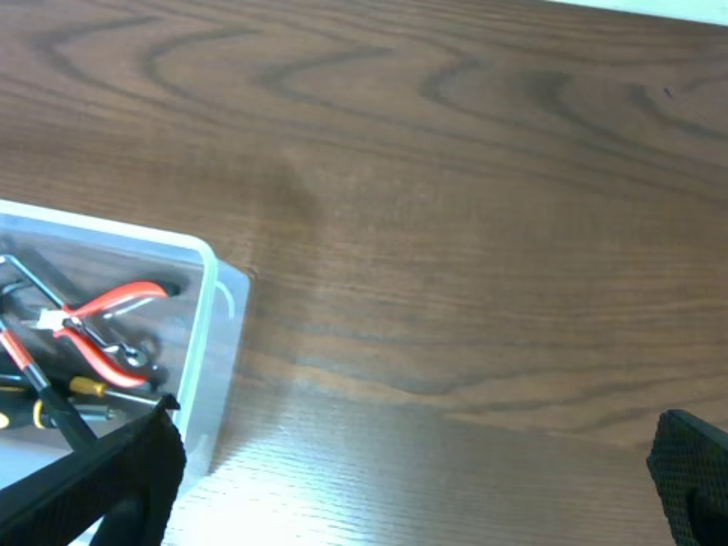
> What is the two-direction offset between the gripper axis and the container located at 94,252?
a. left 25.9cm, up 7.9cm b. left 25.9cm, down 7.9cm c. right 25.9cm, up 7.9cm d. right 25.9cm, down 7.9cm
b
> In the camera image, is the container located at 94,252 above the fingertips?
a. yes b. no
a
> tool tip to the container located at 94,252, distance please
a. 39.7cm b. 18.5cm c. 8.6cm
a
